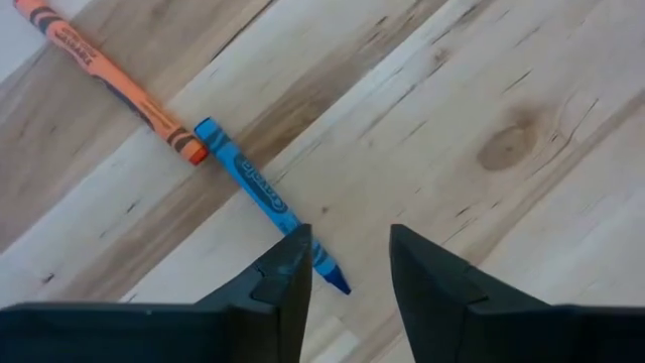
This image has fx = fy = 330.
### I need to center on the orange crayon at pixel 114,79. Shift left or right?
left

### Which way is the blue crayon at pixel 264,199 from the fingertips, left or right, and how far? A rough figure will do.
34 mm to the left

### By how much should the gripper move forward to bring its tips level with the blue crayon at pixel 264,199? A rough figure will do.
roughly 22 mm

